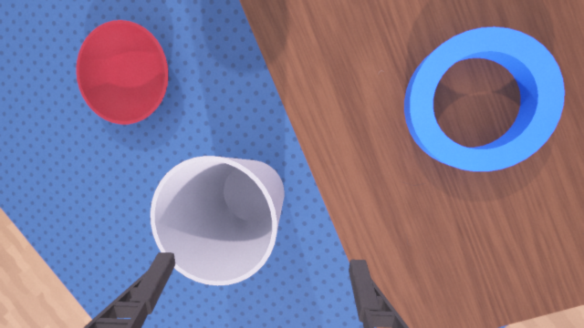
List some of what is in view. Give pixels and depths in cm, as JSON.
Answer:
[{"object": "bowl", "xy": [121, 72], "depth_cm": 31.4}, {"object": "cup", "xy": [217, 217], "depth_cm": 29.0}]

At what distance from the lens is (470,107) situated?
271mm

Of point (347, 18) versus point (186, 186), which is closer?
point (186, 186)

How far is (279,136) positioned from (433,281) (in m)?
0.198

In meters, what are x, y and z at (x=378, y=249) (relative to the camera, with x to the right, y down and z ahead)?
(0.081, 0.081, 0.297)

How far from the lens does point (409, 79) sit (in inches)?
10.85

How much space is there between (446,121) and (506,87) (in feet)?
0.178

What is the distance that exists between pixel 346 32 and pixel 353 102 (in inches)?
2.44

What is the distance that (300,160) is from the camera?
0.983 feet

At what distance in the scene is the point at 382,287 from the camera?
0.301 meters

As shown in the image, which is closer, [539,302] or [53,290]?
[539,302]

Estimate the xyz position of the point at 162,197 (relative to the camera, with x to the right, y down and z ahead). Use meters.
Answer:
(-0.092, 0.024, 0.223)

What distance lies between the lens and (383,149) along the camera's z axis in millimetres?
286

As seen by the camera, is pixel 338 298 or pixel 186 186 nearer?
pixel 186 186

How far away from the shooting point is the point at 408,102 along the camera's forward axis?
26.2 centimetres

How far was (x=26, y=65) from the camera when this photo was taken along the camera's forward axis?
0.334m

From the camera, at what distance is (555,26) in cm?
25.4

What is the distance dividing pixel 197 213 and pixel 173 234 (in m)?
0.035
